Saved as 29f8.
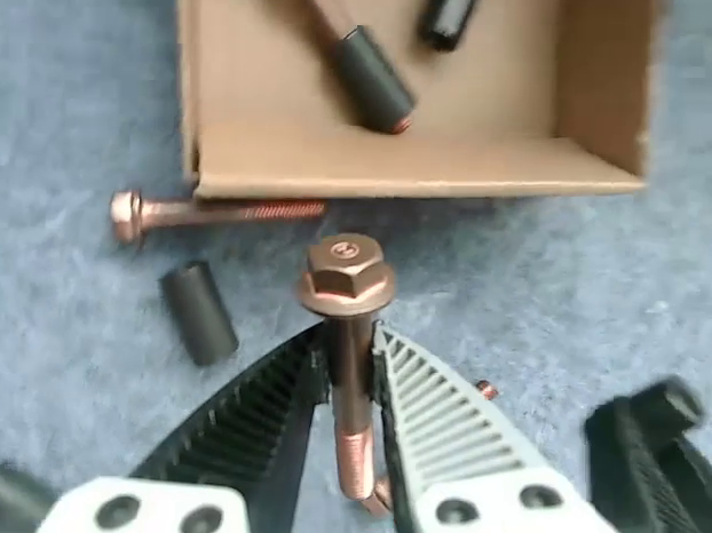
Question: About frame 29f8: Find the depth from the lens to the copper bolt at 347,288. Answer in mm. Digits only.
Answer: 105

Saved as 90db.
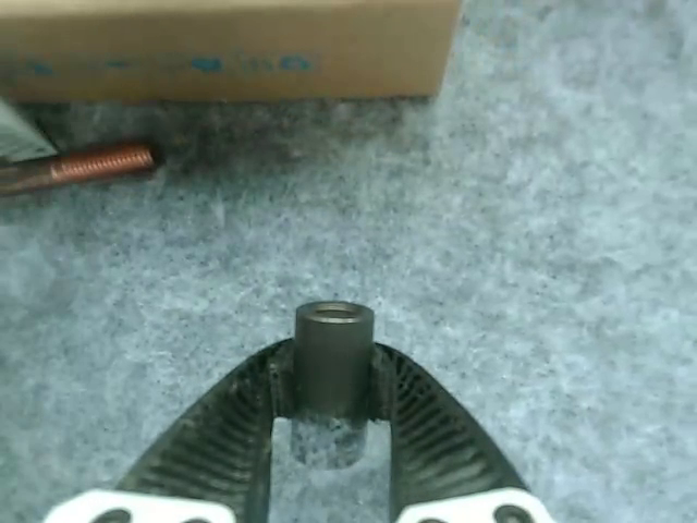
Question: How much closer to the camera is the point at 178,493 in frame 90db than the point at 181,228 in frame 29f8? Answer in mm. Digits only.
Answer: 113

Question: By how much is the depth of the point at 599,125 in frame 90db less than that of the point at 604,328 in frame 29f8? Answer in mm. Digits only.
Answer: 115

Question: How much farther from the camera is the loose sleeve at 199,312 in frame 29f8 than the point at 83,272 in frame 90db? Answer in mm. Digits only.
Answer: 32

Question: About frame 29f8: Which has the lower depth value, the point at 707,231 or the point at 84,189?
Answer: point at 84,189

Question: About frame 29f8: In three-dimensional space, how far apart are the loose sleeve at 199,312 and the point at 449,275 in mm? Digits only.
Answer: 105

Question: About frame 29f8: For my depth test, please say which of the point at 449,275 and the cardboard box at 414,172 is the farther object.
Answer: point at 449,275

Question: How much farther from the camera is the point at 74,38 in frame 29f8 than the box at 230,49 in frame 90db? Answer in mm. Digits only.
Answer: 61

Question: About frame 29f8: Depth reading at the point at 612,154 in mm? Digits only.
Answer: 197

